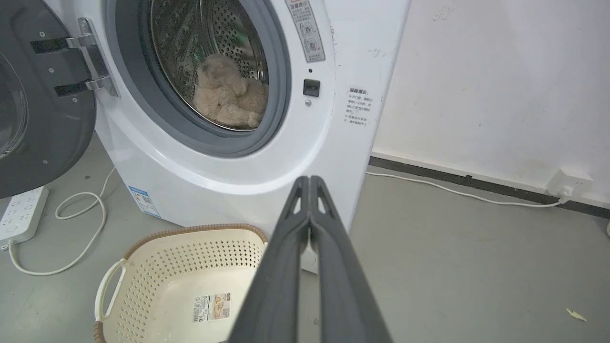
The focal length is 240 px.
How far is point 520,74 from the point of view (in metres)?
0.626

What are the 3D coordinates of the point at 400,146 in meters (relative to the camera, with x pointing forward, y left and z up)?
(0.879, -0.370, 0.082)

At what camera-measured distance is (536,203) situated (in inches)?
31.52

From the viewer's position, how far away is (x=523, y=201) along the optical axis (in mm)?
809

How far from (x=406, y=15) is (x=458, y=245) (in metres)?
0.695

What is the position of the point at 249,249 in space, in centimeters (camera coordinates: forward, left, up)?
(55.9, 12.6, -19.5)

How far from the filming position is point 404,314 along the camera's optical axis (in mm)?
536

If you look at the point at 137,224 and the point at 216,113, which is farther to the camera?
the point at 137,224

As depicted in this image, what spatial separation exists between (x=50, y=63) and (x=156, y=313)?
1.743ft

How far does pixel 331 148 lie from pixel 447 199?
69.4 centimetres

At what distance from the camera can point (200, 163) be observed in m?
0.495

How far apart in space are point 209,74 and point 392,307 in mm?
688

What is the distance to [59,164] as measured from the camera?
45.5 cm

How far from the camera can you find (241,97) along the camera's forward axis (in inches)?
22.82

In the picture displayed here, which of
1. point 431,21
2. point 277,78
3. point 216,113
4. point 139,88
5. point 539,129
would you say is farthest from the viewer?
point 539,129

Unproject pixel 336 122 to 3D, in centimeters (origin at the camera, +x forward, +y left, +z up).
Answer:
(31.5, -4.6, 6.3)

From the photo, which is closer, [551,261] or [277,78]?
[277,78]

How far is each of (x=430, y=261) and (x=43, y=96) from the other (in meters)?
0.932

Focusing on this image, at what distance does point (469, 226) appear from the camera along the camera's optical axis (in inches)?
28.97

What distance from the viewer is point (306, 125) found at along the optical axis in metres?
0.355

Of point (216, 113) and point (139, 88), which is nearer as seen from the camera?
point (139, 88)

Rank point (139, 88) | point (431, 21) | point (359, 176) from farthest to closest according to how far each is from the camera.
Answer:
1. point (431, 21)
2. point (139, 88)
3. point (359, 176)

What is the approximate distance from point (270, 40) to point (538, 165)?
96.4 cm
